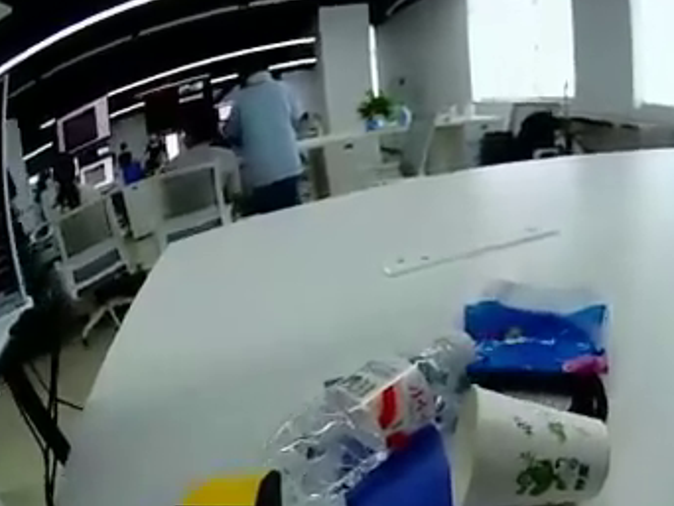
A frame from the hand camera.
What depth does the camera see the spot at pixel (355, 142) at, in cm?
323.8

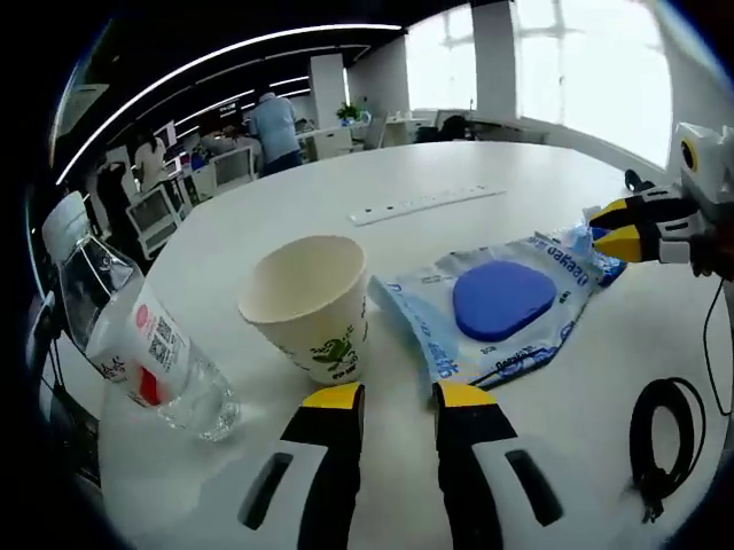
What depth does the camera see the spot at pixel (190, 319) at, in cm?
21.1

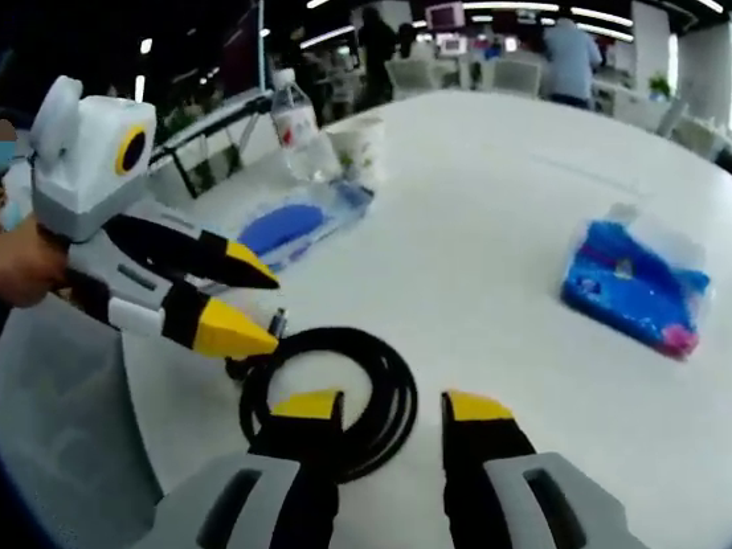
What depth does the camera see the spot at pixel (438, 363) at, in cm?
16.4

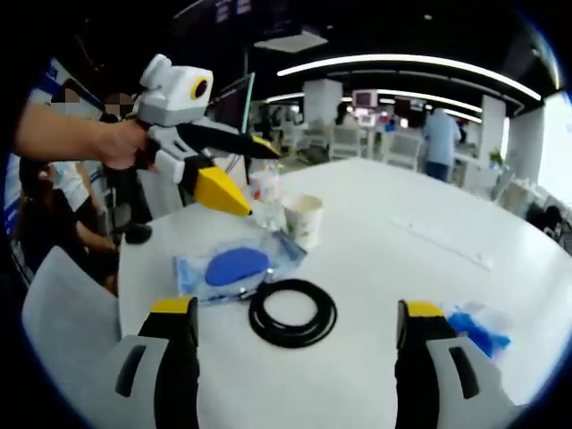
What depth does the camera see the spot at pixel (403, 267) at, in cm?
28.3

